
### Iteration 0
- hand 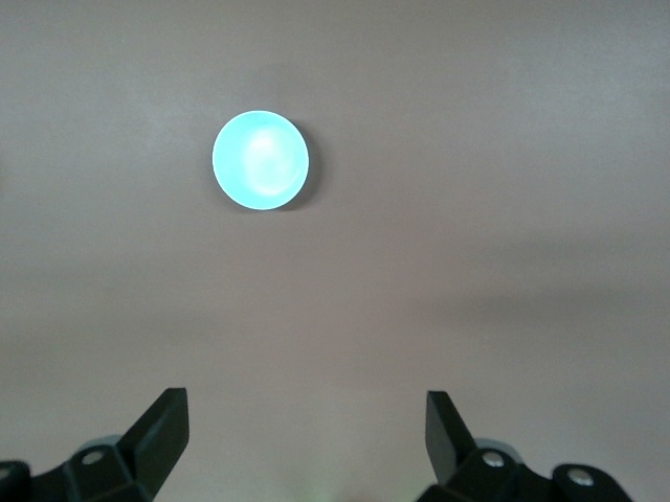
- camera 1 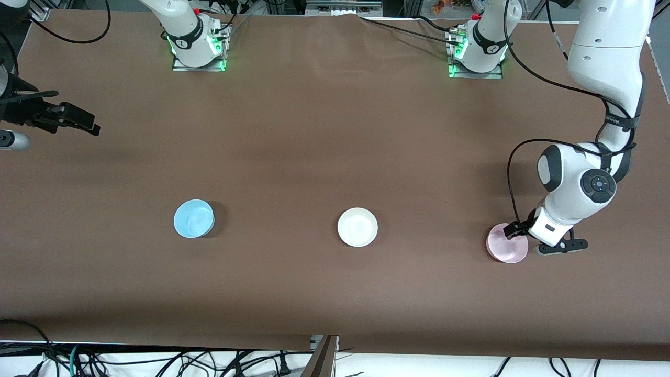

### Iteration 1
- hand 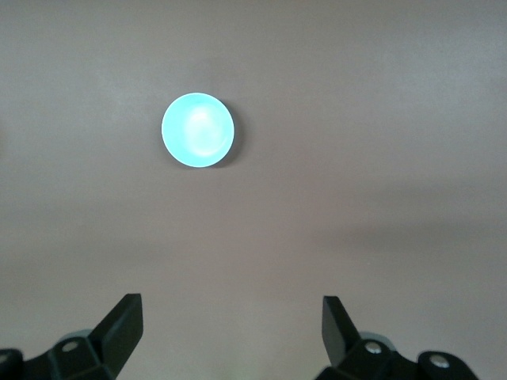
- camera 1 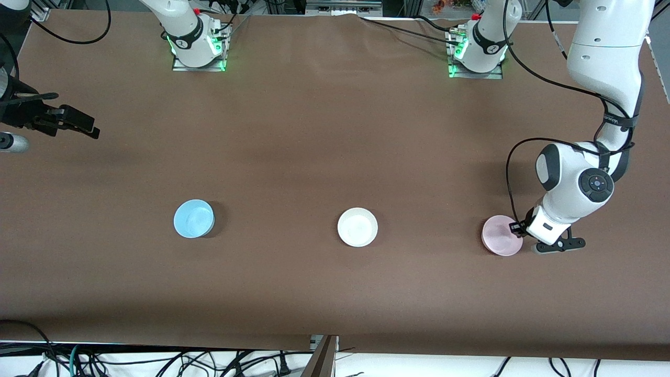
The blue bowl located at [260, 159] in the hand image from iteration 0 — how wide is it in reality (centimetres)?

Roughly 12.0 centimeters.

